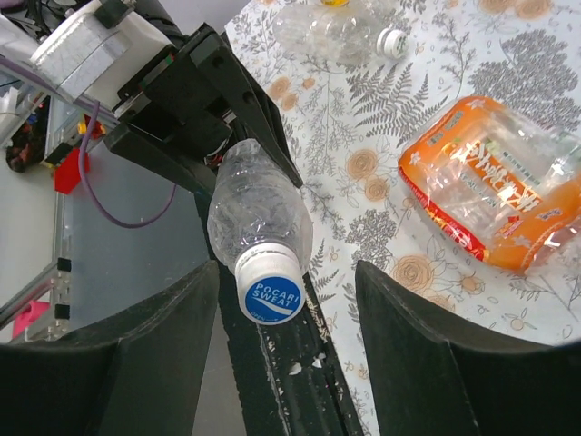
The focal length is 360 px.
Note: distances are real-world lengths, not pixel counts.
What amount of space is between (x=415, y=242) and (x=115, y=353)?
1.130ft

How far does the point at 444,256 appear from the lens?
1.138 feet

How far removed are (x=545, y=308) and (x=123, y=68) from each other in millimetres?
362

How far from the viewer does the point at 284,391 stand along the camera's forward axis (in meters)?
0.401

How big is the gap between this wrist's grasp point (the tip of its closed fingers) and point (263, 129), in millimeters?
140

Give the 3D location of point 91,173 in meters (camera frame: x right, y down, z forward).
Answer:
(-0.475, -0.114, 0.843)

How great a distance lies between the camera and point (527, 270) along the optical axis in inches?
12.02

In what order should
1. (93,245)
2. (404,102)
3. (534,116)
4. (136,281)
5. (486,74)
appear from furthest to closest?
(93,245)
(136,281)
(404,102)
(486,74)
(534,116)

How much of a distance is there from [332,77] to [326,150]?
0.375 ft

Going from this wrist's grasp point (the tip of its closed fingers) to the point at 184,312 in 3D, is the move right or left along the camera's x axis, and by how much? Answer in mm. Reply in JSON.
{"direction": "left", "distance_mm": 28}

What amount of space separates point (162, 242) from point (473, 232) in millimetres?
484

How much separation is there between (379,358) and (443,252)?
27.1 centimetres

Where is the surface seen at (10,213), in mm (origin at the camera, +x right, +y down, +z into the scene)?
(-1768, -51, 2222)

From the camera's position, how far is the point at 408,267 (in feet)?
1.191

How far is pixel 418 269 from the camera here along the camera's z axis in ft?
1.172

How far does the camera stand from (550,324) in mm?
286

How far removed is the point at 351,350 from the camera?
0.369m

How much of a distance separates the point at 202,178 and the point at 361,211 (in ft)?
0.665

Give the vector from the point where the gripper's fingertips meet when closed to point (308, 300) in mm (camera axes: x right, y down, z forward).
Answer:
(23, 76, 286)

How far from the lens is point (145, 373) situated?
0.242 ft

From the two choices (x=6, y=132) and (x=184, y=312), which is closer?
(x=184, y=312)

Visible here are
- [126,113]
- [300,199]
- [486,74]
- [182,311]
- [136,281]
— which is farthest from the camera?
[136,281]

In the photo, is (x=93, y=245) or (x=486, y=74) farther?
(x=93, y=245)

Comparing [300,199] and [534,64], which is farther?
[534,64]

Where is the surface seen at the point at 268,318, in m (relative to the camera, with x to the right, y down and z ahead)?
(-0.010, 0.043, 0.159)

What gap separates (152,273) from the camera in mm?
594

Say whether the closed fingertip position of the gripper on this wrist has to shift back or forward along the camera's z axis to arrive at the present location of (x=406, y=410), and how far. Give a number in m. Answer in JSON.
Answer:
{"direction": "back", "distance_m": 0.065}
